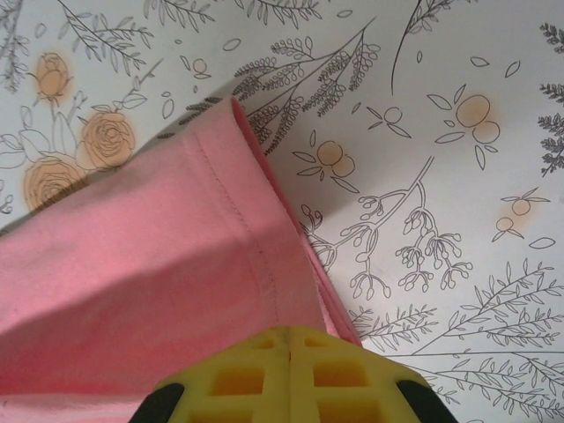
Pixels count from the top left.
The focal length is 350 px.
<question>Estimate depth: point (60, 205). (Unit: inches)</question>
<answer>6.7 in</answer>
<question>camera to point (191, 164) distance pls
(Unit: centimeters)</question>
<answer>15.8 cm</answer>
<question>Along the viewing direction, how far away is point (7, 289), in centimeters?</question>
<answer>18.1 cm</answer>
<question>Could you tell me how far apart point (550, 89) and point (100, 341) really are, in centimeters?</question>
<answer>22.8 cm</answer>
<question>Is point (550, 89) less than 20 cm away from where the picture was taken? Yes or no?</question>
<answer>yes</answer>
